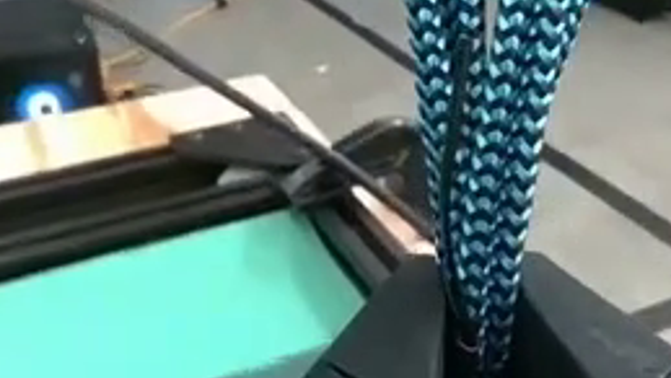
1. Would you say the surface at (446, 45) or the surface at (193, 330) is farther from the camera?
surface at (193, 330)
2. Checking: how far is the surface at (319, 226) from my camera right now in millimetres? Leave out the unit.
349
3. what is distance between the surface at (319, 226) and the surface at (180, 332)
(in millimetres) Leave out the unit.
77
